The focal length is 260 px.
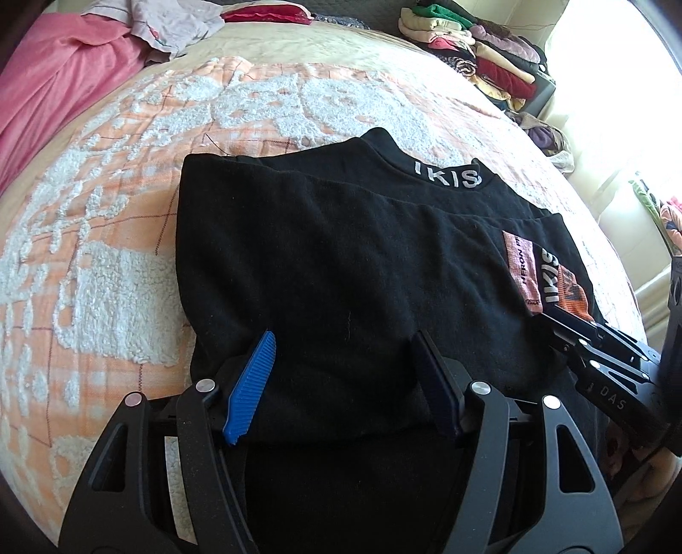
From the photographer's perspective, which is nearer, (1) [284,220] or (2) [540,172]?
(1) [284,220]

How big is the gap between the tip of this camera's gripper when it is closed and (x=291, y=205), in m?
0.074

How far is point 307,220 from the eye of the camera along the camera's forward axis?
131mm

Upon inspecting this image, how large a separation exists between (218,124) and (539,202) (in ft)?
1.406

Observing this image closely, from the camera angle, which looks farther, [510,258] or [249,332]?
[510,258]

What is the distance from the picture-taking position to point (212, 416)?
0.200 ft

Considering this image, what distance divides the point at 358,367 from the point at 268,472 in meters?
0.062

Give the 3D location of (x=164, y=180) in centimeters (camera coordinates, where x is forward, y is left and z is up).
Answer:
(15.6, 13.1, 6.8)

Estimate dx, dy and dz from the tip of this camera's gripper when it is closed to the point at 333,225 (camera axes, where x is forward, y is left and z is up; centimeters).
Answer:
(0.4, 0.3, 5.9)

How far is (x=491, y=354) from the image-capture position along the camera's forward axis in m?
0.126

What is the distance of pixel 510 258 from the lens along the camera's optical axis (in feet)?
0.579

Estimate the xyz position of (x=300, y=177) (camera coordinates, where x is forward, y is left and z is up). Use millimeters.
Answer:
(145, 23, 55)

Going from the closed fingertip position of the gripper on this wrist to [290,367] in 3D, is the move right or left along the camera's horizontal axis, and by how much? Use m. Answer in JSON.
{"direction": "left", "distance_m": 0.021}

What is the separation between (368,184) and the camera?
0.598 ft

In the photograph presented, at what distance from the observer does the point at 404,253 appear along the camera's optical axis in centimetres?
14.4

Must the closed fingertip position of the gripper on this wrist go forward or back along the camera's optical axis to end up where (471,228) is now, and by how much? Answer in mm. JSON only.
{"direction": "forward", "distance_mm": 44}

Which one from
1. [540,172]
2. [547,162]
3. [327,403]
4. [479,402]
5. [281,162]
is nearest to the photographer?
[479,402]

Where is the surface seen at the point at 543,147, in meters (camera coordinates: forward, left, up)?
(1.029, -1.150, 0.703)

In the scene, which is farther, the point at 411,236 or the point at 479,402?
the point at 411,236

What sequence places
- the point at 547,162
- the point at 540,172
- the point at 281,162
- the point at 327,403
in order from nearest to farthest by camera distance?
the point at 327,403 < the point at 281,162 < the point at 540,172 < the point at 547,162

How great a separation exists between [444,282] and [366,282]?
5.1cm

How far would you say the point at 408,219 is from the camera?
160mm

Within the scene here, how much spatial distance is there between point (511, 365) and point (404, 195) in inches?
5.53

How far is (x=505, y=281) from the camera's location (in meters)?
0.155

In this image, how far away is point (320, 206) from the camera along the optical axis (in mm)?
140

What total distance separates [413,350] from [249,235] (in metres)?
0.095

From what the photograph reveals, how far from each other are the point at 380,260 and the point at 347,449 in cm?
9.3
